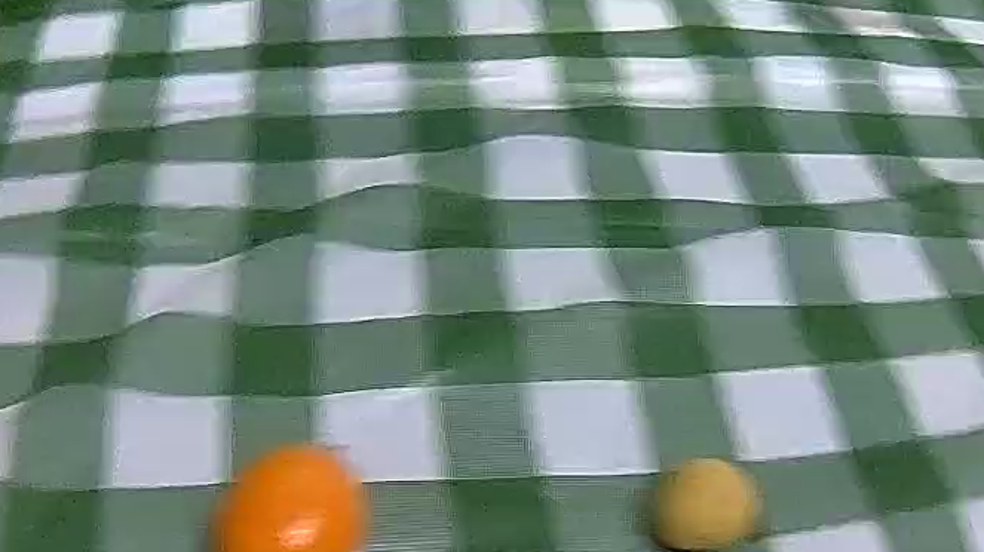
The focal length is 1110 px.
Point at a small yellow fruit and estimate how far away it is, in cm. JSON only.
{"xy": [705, 503], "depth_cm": 30.3}
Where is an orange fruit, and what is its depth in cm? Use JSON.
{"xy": [290, 529], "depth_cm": 25.4}
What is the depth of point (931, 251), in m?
0.411
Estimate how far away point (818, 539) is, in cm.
31.9
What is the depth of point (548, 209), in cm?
38.7
